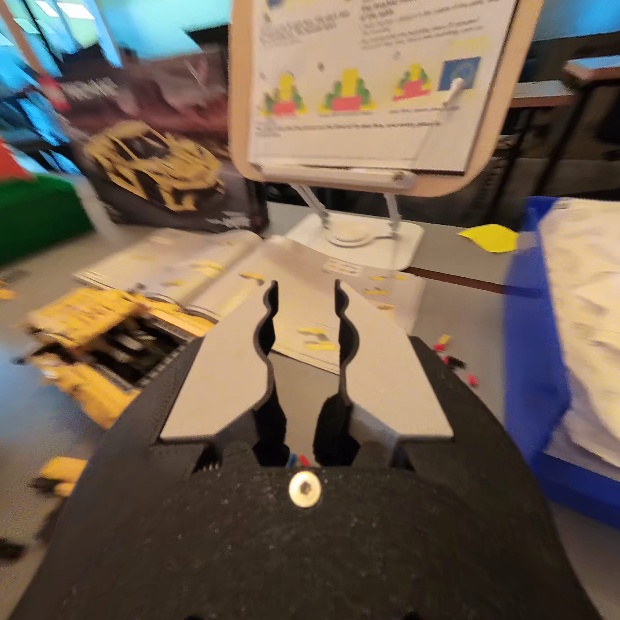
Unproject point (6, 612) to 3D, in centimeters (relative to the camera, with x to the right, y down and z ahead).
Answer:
(-18.2, 18.2, 15.6)

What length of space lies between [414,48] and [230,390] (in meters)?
0.355

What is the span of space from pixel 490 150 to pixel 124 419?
0.338 m

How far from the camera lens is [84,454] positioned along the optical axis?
222 mm

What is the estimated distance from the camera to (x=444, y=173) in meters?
0.269

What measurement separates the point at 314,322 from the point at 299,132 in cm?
24.3

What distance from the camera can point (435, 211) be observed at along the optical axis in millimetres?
2069

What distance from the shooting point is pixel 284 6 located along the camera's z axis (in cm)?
30.2

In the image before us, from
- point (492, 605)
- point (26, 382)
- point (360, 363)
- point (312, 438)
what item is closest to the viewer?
point (492, 605)

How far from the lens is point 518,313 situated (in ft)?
0.789

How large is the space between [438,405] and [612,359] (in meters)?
0.182

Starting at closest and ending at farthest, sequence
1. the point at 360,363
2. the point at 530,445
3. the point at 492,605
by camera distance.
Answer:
the point at 492,605 → the point at 360,363 → the point at 530,445

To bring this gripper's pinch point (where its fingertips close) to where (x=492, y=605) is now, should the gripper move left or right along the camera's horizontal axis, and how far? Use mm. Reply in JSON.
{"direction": "right", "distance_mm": 27}

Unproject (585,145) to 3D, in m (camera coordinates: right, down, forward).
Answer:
(2.606, -1.561, 2.462)

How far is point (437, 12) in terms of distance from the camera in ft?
0.789

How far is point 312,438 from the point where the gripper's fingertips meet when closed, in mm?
140

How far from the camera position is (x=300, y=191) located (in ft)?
1.363

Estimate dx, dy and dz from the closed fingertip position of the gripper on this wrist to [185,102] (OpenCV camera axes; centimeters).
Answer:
(-18.9, -30.2, 24.5)

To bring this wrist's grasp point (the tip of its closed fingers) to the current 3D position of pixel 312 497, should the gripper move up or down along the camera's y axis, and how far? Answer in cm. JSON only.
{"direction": "down", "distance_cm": 5.2}

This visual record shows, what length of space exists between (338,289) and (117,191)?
0.640 m

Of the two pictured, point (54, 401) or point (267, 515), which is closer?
point (267, 515)

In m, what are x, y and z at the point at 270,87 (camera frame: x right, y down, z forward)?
(-0.052, -0.288, 0.336)

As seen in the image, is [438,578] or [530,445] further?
[530,445]

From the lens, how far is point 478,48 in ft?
0.767

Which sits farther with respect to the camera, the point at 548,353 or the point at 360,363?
the point at 548,353

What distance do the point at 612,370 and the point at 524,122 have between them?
1701mm

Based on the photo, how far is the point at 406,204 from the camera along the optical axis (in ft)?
7.339
